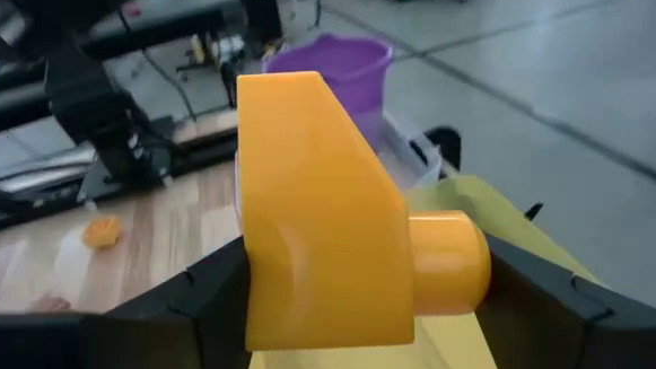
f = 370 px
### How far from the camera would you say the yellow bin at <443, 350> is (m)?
0.285 m, roughly.

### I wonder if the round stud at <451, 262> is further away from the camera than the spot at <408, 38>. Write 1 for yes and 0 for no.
0

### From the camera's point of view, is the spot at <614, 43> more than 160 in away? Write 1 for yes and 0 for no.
0

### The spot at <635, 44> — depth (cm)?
Approximately 258.1 cm.

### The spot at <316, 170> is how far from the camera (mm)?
Depth: 86 mm.

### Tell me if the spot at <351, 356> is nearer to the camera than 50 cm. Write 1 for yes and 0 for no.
1

